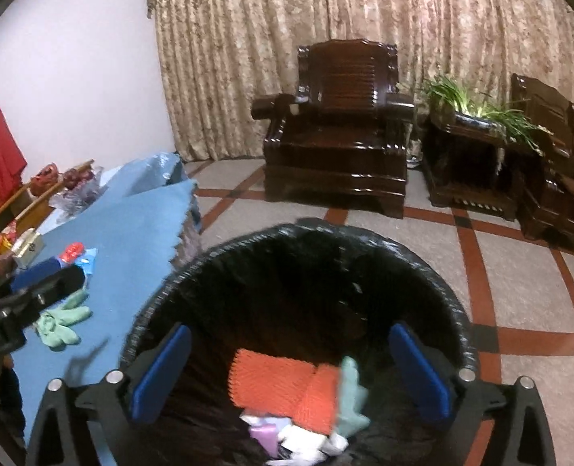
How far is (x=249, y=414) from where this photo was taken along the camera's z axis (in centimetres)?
31.4

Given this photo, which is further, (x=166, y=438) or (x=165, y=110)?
(x=165, y=110)

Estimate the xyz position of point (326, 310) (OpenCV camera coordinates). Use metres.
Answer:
(0.053, 0.105, 0.324)

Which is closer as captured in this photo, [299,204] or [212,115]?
[299,204]

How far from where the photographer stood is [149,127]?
2096 millimetres

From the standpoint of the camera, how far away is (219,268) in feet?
0.978

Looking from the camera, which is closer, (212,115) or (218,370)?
(218,370)

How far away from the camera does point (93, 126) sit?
58.69 inches

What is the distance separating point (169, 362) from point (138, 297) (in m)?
0.273

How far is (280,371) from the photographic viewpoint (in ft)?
1.138

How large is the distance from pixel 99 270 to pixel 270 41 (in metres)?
2.102

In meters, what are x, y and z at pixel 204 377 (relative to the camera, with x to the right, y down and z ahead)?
(-0.112, 0.190, 0.276)

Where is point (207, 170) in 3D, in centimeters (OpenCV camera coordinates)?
(-73.6, -59.4, 219.0)

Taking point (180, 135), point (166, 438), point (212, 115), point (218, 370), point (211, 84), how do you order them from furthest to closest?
point (180, 135) → point (212, 115) → point (211, 84) → point (218, 370) → point (166, 438)

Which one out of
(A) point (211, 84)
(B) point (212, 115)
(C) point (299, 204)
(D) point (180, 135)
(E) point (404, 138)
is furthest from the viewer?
(D) point (180, 135)

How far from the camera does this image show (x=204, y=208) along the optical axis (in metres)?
1.571

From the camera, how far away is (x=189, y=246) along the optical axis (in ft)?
1.514

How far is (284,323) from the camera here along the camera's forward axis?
0.349m

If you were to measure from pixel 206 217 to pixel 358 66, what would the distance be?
144.1 centimetres

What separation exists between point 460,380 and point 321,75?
1.866 meters

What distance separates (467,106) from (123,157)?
267.8 centimetres

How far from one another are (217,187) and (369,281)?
170.8cm

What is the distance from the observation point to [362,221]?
1.220 metres
